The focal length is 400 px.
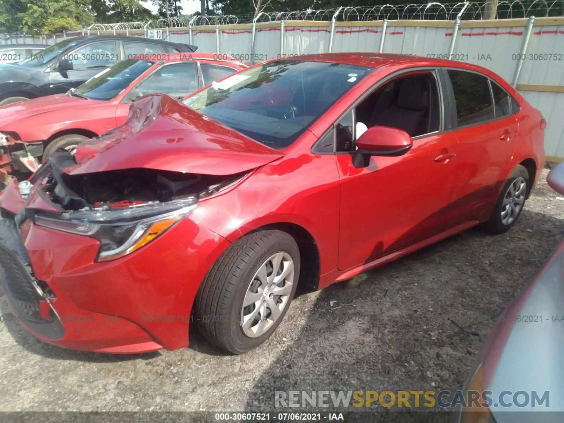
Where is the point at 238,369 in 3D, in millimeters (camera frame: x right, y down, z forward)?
(-240, 881, 2240)

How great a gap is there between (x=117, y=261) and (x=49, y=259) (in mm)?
350

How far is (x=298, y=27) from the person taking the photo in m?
10.8

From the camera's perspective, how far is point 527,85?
22.8 feet

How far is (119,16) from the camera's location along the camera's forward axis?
31469mm

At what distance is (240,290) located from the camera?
6.75ft

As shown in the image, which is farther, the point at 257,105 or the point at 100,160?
the point at 257,105

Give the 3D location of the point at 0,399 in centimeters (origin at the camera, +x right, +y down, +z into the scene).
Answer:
(-140, 93, 199)

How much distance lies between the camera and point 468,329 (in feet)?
8.86

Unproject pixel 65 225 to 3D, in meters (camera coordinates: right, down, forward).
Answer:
(-1.02, 0.06, 1.89)

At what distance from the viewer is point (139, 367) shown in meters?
2.21

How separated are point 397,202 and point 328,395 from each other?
1.34 m

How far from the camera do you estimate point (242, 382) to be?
2.15 meters

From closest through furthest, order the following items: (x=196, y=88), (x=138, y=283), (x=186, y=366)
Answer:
(x=138, y=283), (x=186, y=366), (x=196, y=88)

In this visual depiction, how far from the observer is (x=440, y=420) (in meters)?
2.04

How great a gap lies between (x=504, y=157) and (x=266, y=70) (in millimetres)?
2217

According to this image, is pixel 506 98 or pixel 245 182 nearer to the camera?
pixel 245 182

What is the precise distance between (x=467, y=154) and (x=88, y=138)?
4.12 meters

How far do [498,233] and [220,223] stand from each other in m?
3.21

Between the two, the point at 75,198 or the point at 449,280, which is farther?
the point at 449,280

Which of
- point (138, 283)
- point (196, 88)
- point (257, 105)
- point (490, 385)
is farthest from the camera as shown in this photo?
point (196, 88)

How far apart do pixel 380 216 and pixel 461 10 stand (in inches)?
259

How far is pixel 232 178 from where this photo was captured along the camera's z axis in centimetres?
206
